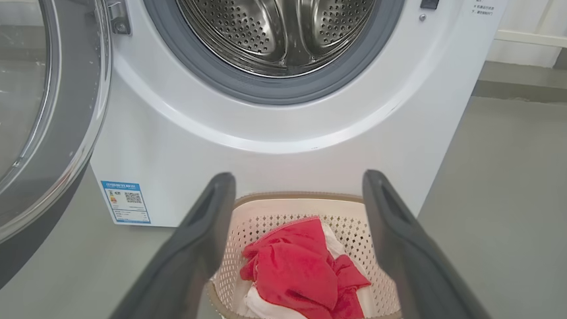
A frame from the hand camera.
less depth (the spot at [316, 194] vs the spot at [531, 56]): the spot at [316, 194]
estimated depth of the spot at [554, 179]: 822 millimeters
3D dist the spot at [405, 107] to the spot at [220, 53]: 287 millimeters
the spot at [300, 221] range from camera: 540 millimeters
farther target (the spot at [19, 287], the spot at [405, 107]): the spot at [19, 287]
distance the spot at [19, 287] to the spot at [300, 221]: 478 millimeters
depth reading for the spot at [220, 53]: 475 millimeters
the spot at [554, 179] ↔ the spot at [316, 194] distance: 719 millimeters
